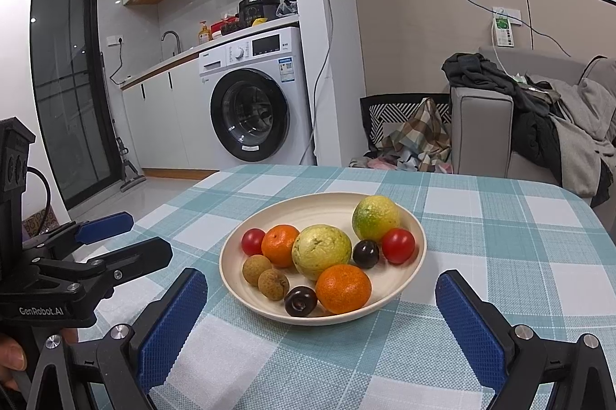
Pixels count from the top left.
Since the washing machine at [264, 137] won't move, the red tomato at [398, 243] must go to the left in the image to meet it.
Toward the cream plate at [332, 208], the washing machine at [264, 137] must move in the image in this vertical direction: down.
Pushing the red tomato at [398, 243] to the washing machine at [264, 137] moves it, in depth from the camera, farther
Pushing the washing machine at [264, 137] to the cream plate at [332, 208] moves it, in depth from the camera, closer
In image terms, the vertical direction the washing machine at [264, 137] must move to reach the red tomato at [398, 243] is down.
